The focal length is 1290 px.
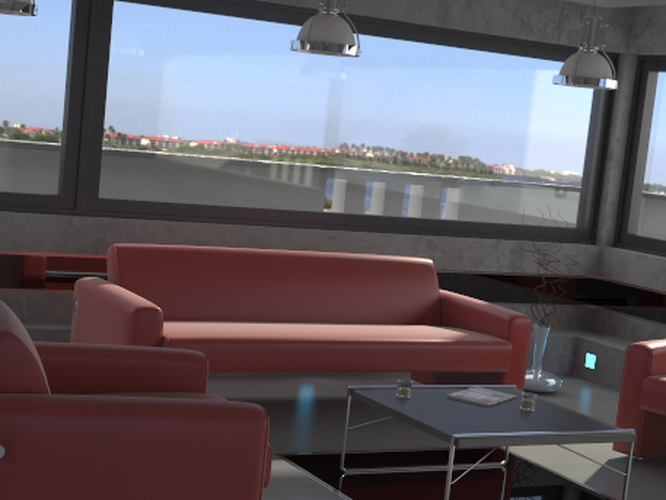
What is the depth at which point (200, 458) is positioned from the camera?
453cm

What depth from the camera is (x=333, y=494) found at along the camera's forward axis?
5986mm

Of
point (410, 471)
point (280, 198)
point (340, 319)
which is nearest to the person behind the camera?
point (410, 471)

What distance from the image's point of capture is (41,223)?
8052 millimetres

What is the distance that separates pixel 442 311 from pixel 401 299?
1.04 ft

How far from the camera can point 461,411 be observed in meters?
6.10

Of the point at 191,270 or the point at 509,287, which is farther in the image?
the point at 509,287

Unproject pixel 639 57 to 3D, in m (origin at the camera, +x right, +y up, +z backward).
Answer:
(2.36, 1.48, -10.11)

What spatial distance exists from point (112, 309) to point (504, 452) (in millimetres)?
2299

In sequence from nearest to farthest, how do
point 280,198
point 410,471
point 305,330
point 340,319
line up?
point 410,471, point 305,330, point 340,319, point 280,198

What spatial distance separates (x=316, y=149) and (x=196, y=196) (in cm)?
96

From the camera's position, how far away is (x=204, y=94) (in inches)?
339

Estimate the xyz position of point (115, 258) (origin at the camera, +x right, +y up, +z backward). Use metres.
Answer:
(-1.27, -0.05, -7.51)

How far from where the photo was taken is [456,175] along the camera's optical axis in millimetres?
9652

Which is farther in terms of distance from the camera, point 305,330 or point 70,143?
point 70,143

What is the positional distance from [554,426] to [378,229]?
11.5 feet

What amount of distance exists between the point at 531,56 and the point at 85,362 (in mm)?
5417

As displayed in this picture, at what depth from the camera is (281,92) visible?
888 centimetres

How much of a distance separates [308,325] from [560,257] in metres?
3.07

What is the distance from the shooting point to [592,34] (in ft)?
25.8

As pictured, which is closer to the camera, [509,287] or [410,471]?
[410,471]

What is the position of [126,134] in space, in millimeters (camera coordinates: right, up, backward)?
(-1345, 746, -8391)

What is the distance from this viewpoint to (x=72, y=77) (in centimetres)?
812
